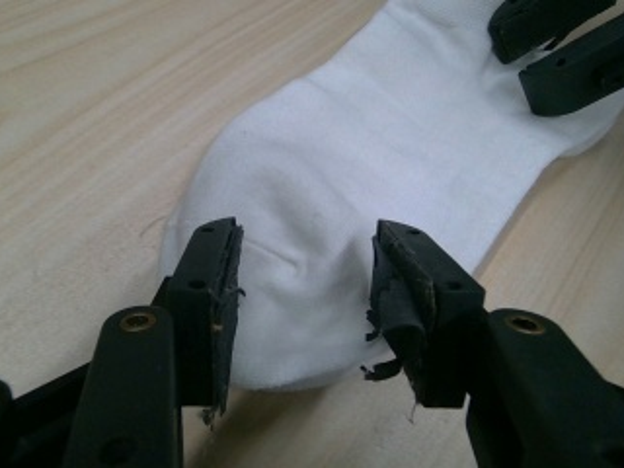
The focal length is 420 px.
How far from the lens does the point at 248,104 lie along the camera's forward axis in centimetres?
14.4

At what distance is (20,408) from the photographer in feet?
0.183

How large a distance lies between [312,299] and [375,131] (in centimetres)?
6.8

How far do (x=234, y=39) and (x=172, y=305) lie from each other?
0.404 feet

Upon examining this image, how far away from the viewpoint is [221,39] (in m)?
0.155

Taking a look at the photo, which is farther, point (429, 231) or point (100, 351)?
point (429, 231)

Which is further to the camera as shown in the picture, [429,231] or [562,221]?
[562,221]

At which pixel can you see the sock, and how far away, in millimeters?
(385,137), 141 millimeters

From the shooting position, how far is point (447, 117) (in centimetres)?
15.6

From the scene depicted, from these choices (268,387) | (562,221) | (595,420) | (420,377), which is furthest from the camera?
(562,221)

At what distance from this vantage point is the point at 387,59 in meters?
0.165

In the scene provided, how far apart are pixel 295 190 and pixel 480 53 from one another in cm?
11.5

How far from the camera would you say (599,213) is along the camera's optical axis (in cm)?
16.2

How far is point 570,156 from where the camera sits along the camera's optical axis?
0.170m

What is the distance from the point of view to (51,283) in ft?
0.335

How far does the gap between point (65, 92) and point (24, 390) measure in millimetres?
91

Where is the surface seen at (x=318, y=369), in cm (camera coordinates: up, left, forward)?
(-3.1, -0.1, 9.6)

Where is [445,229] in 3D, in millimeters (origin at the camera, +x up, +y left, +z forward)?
(1, -38, 126)
